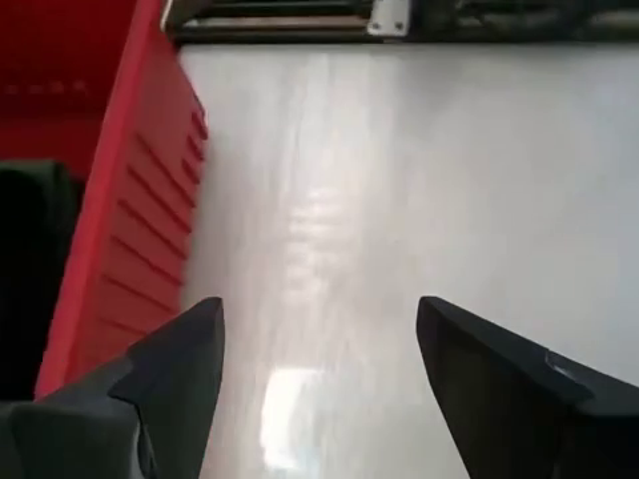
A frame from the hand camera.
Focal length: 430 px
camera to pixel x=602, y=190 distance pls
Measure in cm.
about 50.8 centimeters
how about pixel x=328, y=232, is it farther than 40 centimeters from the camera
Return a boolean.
true
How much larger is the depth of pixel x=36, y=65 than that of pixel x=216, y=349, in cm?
about 38.0 centimeters
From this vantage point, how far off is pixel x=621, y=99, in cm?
about 54.7 centimeters
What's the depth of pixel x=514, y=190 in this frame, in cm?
about 51.4 centimeters
